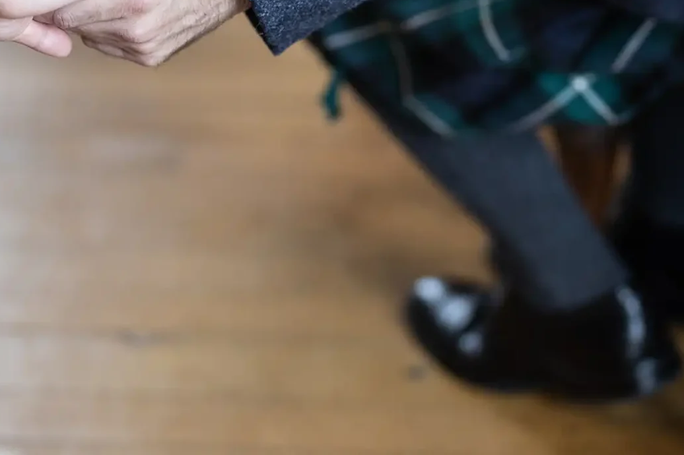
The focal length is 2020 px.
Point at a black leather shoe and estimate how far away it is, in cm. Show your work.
Position in the image: (543, 343)
Opposite edges: (406, 317), (679, 363)
Apparent size = √((679 - 406)² + (363 - 317)²) = 277 px
Physical size ≈ 27.4 cm
Depth = focal length · physical size / apparent size = 2020 · 27.4 / 277 = 199.8 cm
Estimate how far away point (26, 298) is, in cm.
218.8
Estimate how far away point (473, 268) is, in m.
2.234
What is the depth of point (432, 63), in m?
1.846
